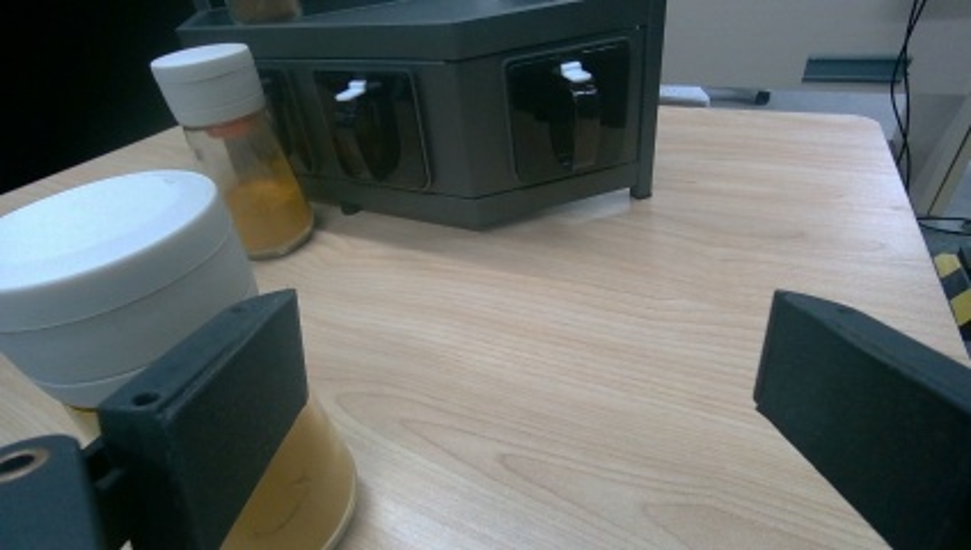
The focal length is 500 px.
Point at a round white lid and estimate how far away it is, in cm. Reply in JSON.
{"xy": [207, 76], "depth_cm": 31.1}
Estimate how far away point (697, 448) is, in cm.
22.1
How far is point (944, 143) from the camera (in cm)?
128.6
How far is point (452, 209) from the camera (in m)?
0.383
